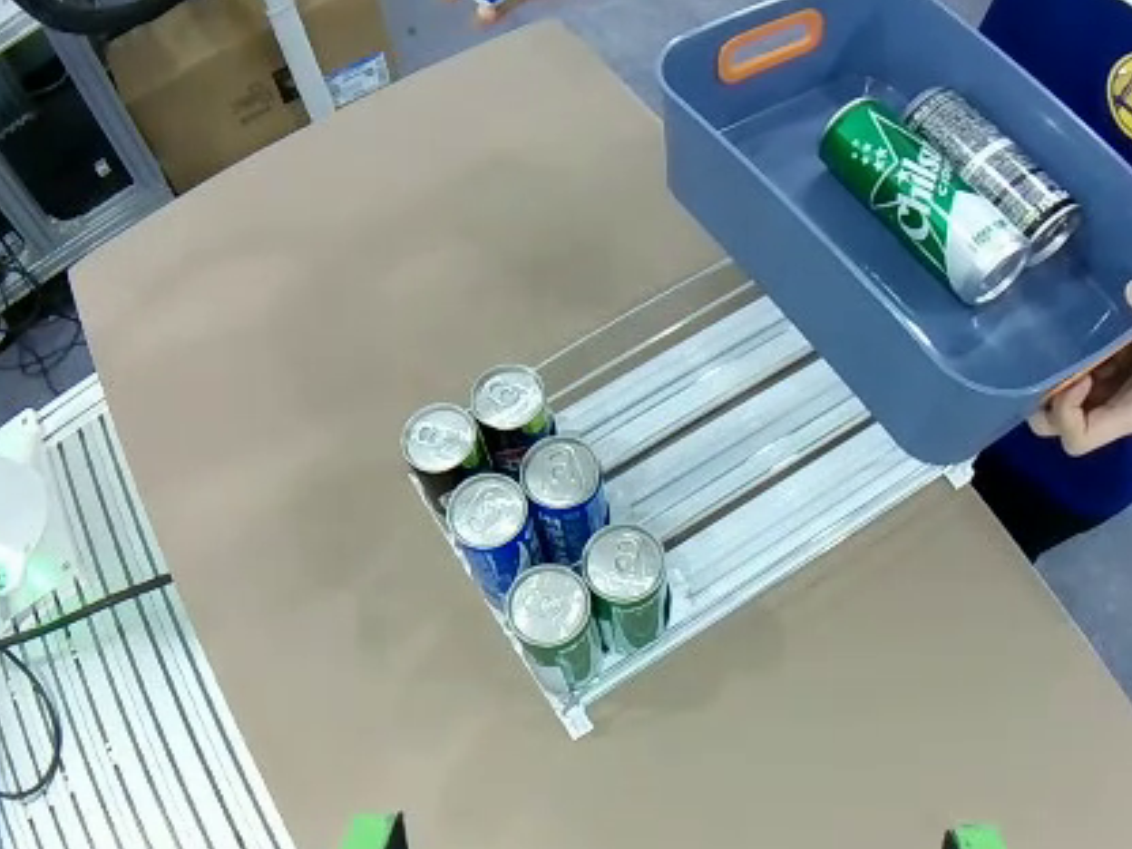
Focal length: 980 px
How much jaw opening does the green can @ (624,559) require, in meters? 0.044 m wide.
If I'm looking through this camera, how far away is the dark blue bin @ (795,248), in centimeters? I'd say 48.3 cm.
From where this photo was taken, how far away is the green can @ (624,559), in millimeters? About 597 mm.
